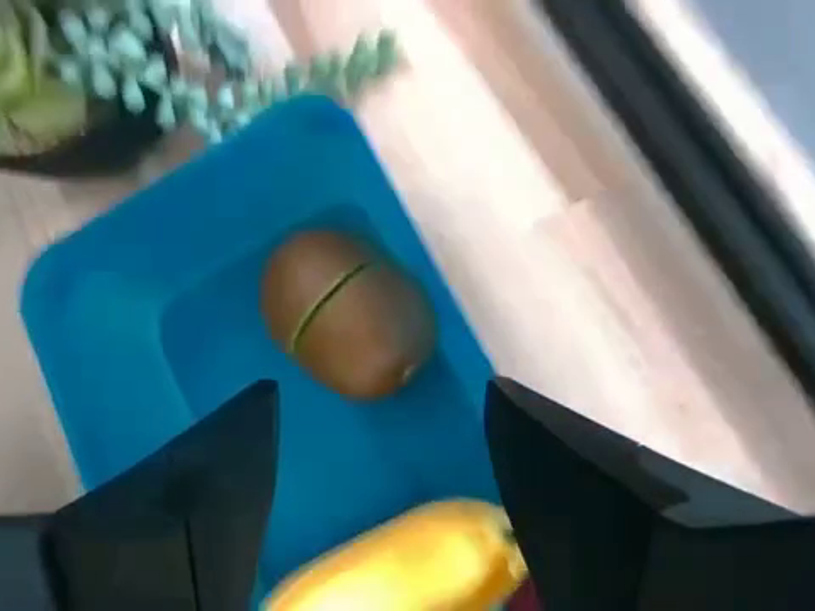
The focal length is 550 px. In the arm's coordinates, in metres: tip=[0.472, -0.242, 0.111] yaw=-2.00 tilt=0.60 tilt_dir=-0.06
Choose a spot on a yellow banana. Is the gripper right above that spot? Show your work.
Yellow banana: pixel (415, 547)
Spot straight below the gripper: (431, 409)
Error right in the picture ≈ -0.004 m
Error up in the picture ≈ -0.042 m
Picture right, in the arm's axes = (cos(yaw), sin(yaw)) = (cos(-2.00), sin(-2.00)) = (-0.416, -0.909)
Picture up, in the arm's axes = (-sin(yaw), cos(yaw)) = (0.909, -0.416)
Move = error right × picture right + error up × picture up = -0.004 × (-0.416, -0.909) + (-0.042) × (0.909, -0.416) = (-0.037, 0.021) m
Target = tip + move = (0.472, -0.242) + (-0.037, 0.021) = (0.435, -0.221) m
Length of the move = √((-0.037)² + 0.021²) = 0.043 m
Lined up (within 0.02 m)? 0.043 ≥ 0.02, so no
